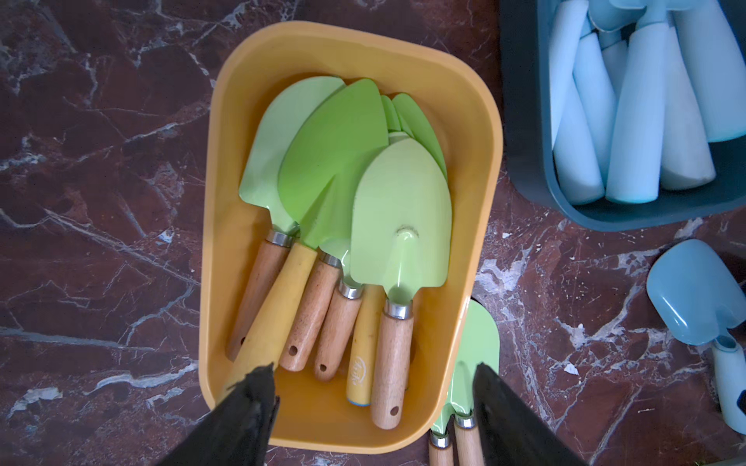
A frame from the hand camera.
[request] Before approaching the yellow box at column 249, row 53, how far must I move horizontally and vertically to be lined up, in mm? A rough figure will do.
[reply] left by 65 millimetres and up by 105 millimetres
[request] Along the line the hand is pointing, how far ahead of the fingertips does the yellow box at column 249, row 53 lie, in mm? A rough figure will do.
[reply] approx. 103 millimetres
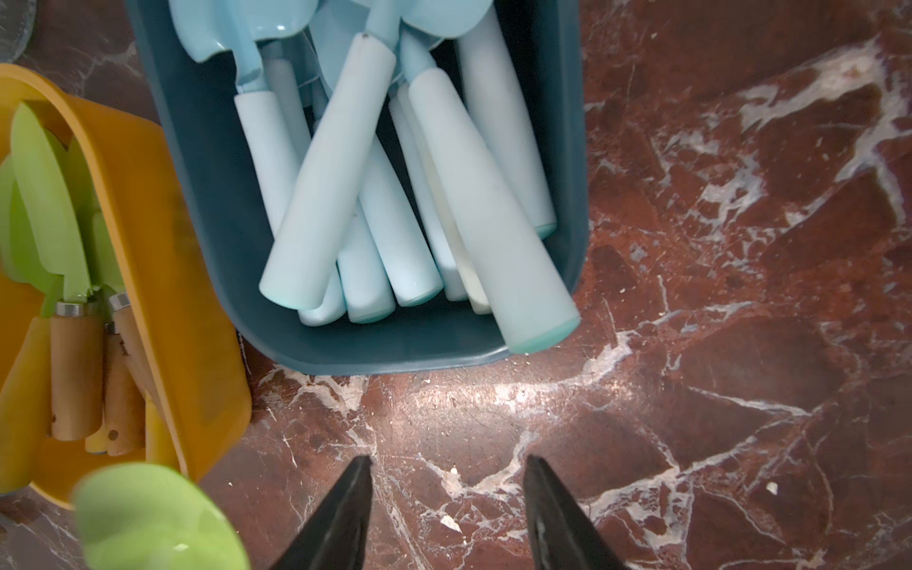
[request] Before approaching the dark blue box at column 207, row 173, how far must I move horizontally and vertically to be lined up, in mm? A rough figure will do.
[reply] left by 116 millimetres and up by 65 millimetres
[request] Along the line the hand is pointing, how far ahead of the fingertips does the dark blue box at column 207, row 173 lie, in mm? A rough figure will do.
[reply] approx. 95 millimetres
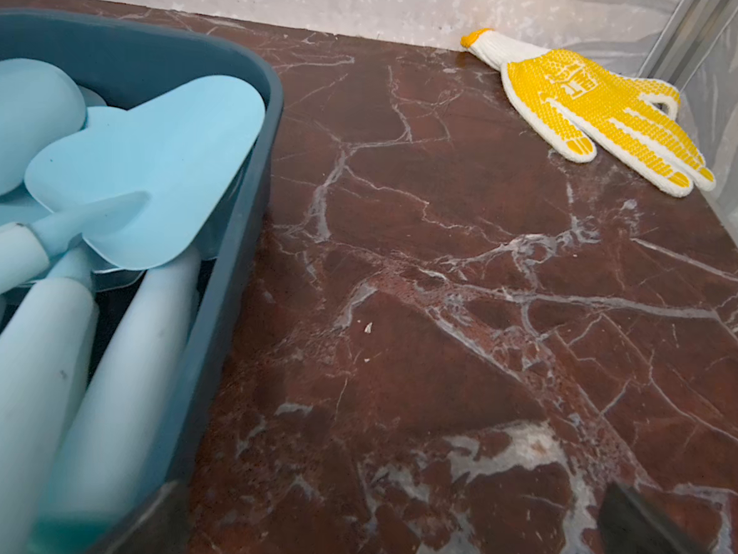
[request] Before approaching the blue box at column 97, row 37, how far must I move horizontally and vertically to be lined up, in mm? A rough figure will do.
[reply] left by 154 millimetres and up by 86 millimetres
[request] Along the line the hand is pointing, how far ahead of the fingertips does the blue box at column 97, row 37 lie, in mm? A rough figure will do.
[reply] approx. 176 millimetres
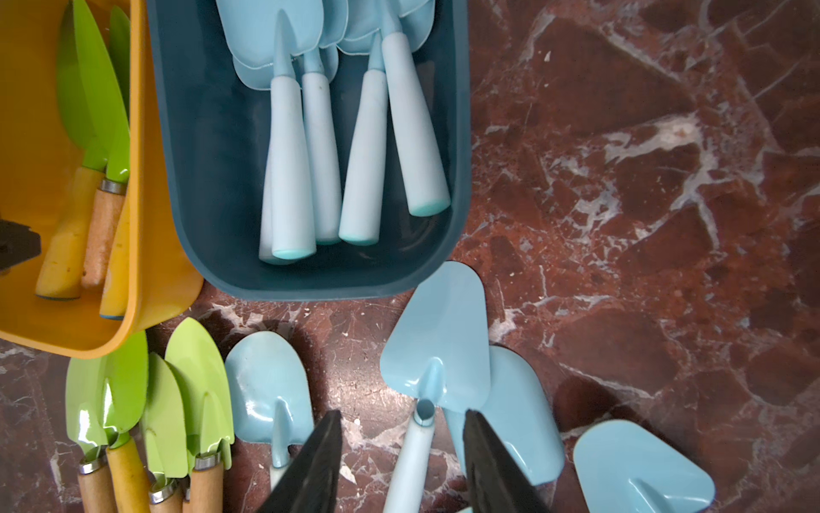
[request] Before approaching the dark blue storage box at column 200, row 177, how far must I move horizontally and vertically to be lined up, in mm? A rough figure will do.
[reply] left by 125 millimetres and up by 50 millimetres
[request] Along the line the hand is pointing, how far ahead of the fingertips does the dark blue storage box at column 200, row 177 lie, in mm? A rough figure will do.
[reply] approx. 114 millimetres
